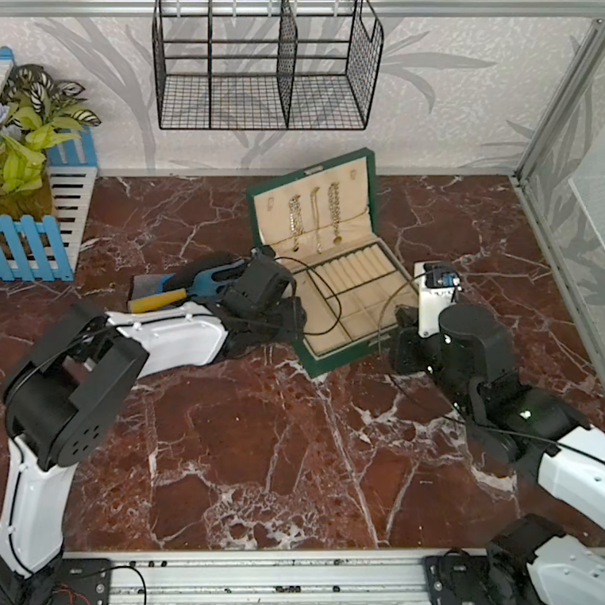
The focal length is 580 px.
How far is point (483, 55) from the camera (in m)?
1.07
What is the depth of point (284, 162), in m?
1.24
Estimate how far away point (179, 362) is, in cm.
65.0
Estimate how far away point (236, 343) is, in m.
0.73
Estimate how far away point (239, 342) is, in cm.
72.9
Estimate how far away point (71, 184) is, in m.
1.21
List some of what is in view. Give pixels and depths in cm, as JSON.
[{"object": "black wire basket", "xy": [224, 61], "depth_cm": 107.5}, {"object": "artificial plant in amber vase", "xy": [13, 140], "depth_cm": 89.9}]
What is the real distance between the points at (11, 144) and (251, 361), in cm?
51.3
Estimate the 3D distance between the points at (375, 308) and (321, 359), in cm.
13.9
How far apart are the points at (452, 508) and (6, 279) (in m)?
0.81
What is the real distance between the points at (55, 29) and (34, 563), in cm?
80.9
